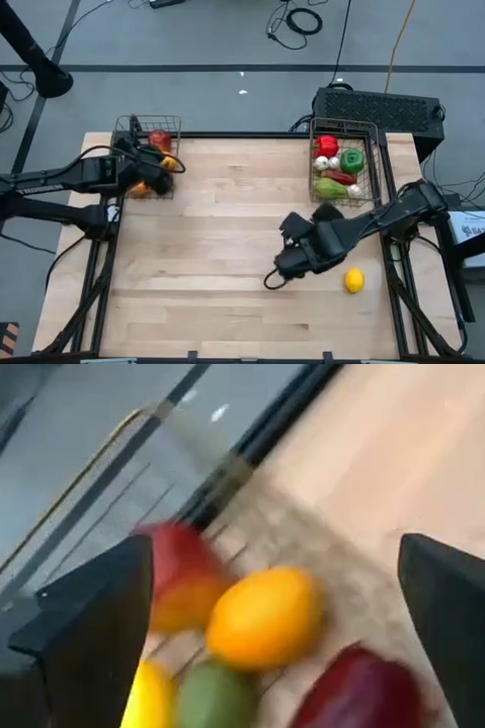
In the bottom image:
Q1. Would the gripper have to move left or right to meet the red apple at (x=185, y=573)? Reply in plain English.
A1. To grasp the red apple at (x=185, y=573), the jaws have to slide left.

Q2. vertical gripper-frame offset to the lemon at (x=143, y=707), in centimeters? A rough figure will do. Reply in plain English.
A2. Measured in the wrist cam image, the lemon at (x=143, y=707)'s vertical distance from the end effector's aim line is 18 cm down.

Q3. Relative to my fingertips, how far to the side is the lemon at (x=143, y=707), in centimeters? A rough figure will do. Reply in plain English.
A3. The TCP must translate sideways to align with the lemon at (x=143, y=707), by 7 cm to the left.

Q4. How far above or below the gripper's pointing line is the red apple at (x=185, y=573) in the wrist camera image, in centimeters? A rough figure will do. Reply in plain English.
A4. For the arm to point straight at the red apple at (x=185, y=573), its up/down shift in the gripper's own frame is 10 cm down.

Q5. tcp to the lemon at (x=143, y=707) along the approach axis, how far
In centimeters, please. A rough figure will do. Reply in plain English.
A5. The fingertips would come level with the lemon at (x=143, y=707) after a forward move of 14 cm.

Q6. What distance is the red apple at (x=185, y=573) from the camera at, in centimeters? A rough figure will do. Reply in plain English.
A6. From the viewpoint of this photo, the red apple at (x=185, y=573) is 30 cm away.

